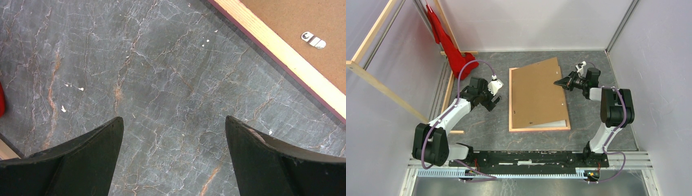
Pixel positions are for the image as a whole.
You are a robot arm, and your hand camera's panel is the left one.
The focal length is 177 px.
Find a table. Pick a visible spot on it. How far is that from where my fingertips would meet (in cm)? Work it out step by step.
Where the fingertips would meet: pixel (173, 121), depth: about 14.9 cm
Table: pixel (122, 61), depth: about 22.9 cm
Ahead = object depth - fingertip depth = 22.9 - 14.9 = 8.0 cm
Right of the fingertips: about -6.7 cm
Down from the fingertips: about -6.7 cm
Total distance = sqrt(ahead^2 + right^2 + down^2) = sqrt(8.0^2 + (-6.7)^2 + (-6.7)^2) = 12.4 cm
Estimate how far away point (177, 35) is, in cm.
20.8
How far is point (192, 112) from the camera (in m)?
0.23
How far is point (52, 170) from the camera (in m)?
0.06
